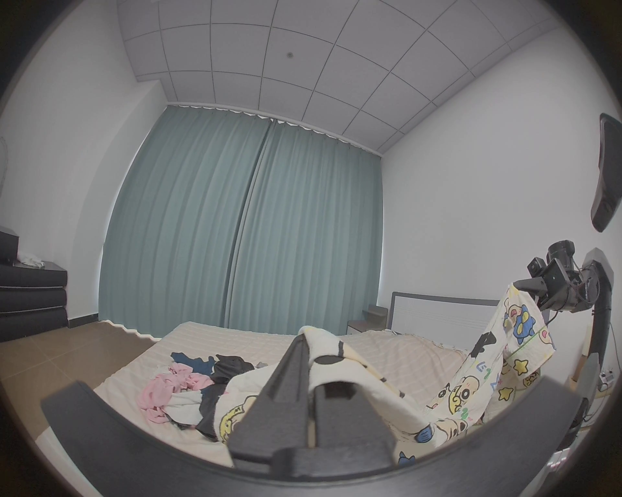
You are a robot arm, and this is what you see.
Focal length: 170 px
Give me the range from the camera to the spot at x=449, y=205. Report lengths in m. 1.22
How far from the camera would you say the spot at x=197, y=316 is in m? 1.37
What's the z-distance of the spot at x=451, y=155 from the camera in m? 1.18
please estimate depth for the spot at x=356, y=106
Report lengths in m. 1.59
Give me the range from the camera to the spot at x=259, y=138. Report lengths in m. 1.80
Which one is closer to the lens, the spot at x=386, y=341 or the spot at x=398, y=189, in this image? spot at x=386, y=341
